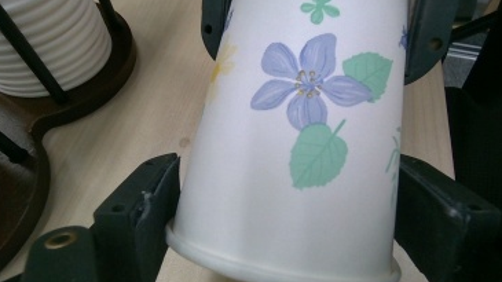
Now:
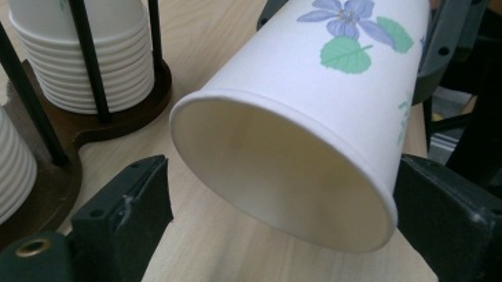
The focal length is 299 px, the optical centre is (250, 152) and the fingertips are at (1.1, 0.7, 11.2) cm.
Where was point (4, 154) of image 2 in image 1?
out of view
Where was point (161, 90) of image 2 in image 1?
[121, 52]
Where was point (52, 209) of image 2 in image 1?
[19, 214]
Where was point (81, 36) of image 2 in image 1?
out of view
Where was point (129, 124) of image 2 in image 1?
[92, 100]
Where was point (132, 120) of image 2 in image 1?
[94, 95]
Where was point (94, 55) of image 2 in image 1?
[13, 27]
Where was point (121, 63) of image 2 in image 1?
[58, 29]
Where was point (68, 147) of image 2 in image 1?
[25, 140]
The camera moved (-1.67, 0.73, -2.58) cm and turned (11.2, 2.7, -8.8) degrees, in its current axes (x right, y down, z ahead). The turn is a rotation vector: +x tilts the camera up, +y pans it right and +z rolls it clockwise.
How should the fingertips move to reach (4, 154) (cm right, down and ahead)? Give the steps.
In image 1: out of view, so can't triangulate
Estimated depth ~ 13.0 cm
Right of the camera = (x - centre x) * depth / focal length = (4 - 250) * 13.0 / 299 = -10.7 cm
Down from the camera = (y - centre y) * depth / focal length = (154 - 152) * 13.0 / 299 = 0.1 cm
Offset = (right, down, depth) - fingertips = (-10.7, 0.1, 13.0) - (1.1, 0.7, 11.2) = (-11.8, -0.6, 1.8) cm
If I closed now, would that point be between the fingertips? no
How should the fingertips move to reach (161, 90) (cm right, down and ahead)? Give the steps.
In image 1: (121, 52)
Lens distortion: small
Corrected for the turn = (121, 52) rotated by (-11.2, -2.7, 8.8) degrees = (123, 94)
Disparity in x = 123 - 161 = -38 px
Pixels from centre = 123 - 250 = -127 px
Depth = (focal length * move right - pixels from centre * move ahead) / disparity = (299 * (-1.67) - (-127) * (-2.58)) / (-38) = (-499.33 - 327.66) / (-38) = -826.99 / (-38) = 21.8 cm
Right of the camera = (x - centre x) * depth / focal length = (161 - 250) * 21.8 / 299 = -6.5 cm
Down from the camera = (y - centre y) * depth / focal length = (90 - 152) * 21.8 / 299 = -4.5 cm
Offset = (right, down, depth) - fingertips = (-6.5, -4.5, 21.8) - (1.1, 0.7, 11.2) = (-7.6, -5.2, 10.6) cm
If I closed now, would that point be between the fingertips? no
